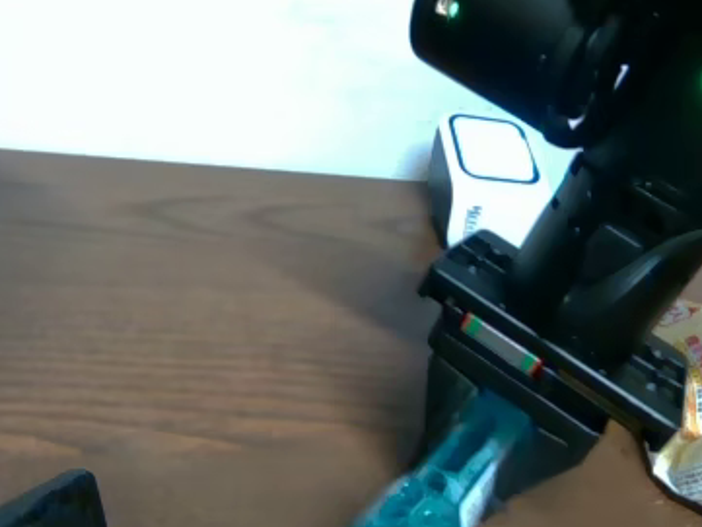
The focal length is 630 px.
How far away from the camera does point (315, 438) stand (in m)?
0.33

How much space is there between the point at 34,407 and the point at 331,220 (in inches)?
11.23

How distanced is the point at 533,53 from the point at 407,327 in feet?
0.86

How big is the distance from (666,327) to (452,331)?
0.22 metres

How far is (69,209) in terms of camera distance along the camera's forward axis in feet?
1.65

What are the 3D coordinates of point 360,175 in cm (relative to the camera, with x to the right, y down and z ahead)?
(1.1, -8.7, 64.0)

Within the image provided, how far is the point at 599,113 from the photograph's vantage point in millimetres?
196

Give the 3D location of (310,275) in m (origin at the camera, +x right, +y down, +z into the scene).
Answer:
(-0.029, 0.009, 0.469)

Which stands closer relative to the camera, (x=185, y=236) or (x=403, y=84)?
(x=185, y=236)

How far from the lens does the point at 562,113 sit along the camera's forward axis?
0.20 metres

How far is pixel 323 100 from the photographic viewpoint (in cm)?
59.3

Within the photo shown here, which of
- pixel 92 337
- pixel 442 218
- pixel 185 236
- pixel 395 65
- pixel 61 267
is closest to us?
pixel 92 337

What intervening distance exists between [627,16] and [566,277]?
82 mm

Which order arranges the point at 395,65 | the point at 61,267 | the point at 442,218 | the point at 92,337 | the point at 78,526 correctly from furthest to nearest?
the point at 395,65 > the point at 442,218 > the point at 61,267 > the point at 92,337 > the point at 78,526

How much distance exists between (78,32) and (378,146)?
10.75 inches

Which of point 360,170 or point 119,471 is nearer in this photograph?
point 119,471

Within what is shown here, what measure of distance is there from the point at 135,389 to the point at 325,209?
0.871 ft

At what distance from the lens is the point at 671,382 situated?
0.728ft

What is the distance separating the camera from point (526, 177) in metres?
0.51

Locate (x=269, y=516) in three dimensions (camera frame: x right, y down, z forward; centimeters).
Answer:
(-3.7, 11.5, 28.7)

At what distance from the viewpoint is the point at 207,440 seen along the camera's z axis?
0.32 metres

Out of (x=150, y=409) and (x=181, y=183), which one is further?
(x=181, y=183)

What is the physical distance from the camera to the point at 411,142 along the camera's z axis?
627 millimetres
